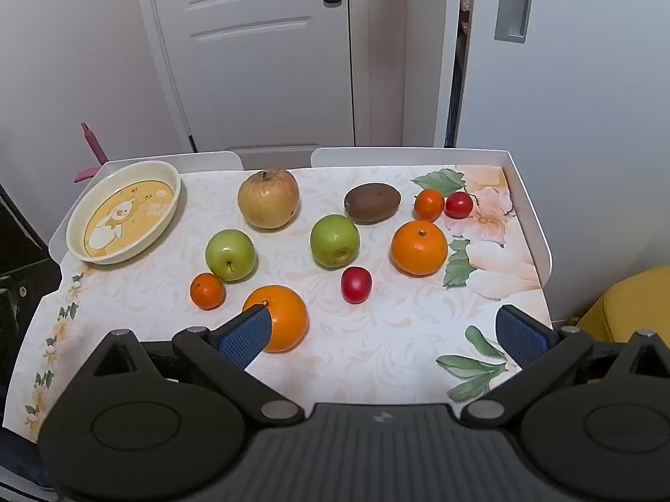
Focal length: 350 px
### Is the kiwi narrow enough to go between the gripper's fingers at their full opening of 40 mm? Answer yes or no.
No.

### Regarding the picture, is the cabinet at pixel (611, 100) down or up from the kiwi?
Up.

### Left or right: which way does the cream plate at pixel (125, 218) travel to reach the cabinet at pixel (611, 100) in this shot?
Right.

